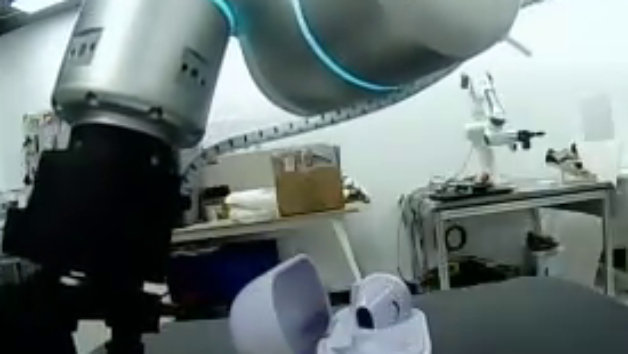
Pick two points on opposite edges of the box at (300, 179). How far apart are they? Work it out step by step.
Actual size ≈ 34.3 cm
Endpoints: (274, 183), (340, 175)
Size in the image = √((340 − 274)² + (183 − 175)²) = 66 px
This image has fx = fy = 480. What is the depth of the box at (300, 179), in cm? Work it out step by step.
Depth = focal length × actual size ÷ size in the image = 480 × 34.3 ÷ 66 = 249.5 cm
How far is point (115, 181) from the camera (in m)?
0.210
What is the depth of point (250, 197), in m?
2.559
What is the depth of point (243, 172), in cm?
281.5
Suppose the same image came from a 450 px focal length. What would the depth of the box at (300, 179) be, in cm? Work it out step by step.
Depth = focal length × actual size ÷ size in the image = 450 × 34.3 ÷ 66 = 233.9 cm
